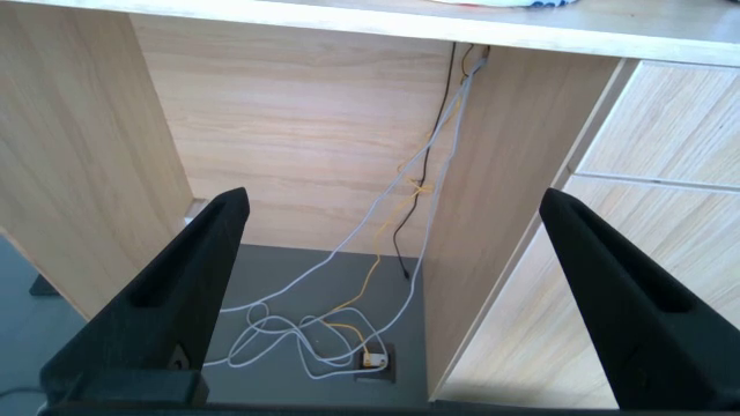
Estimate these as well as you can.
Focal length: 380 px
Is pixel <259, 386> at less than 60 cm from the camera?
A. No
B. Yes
A. No
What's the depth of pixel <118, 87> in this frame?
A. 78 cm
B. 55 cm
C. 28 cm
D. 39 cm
A. 78 cm
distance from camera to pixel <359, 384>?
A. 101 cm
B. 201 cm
A. 101 cm
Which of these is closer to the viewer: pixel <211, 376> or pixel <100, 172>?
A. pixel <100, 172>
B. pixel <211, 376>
A. pixel <100, 172>
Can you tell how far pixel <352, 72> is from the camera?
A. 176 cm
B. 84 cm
B. 84 cm
